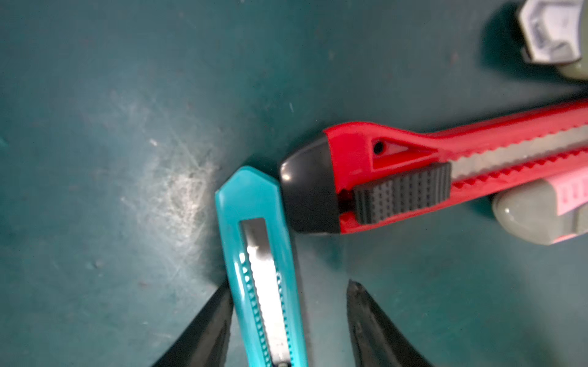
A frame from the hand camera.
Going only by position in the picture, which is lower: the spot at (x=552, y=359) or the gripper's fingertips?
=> the spot at (x=552, y=359)
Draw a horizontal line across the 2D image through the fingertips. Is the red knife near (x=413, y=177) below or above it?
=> above
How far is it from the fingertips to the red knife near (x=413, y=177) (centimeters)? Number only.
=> 7.1
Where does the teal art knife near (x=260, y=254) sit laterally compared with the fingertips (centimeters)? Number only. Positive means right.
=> -1.2
